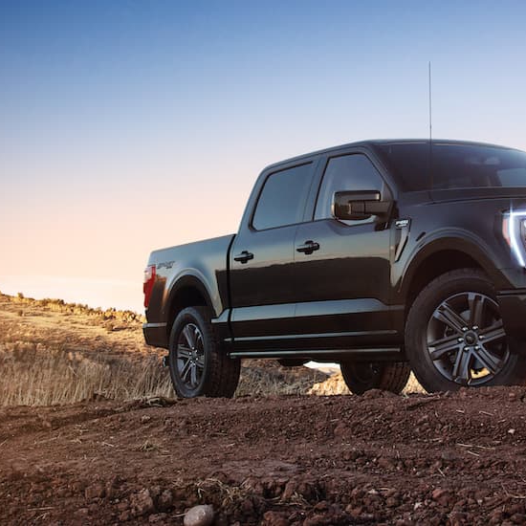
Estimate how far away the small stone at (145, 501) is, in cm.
437.9
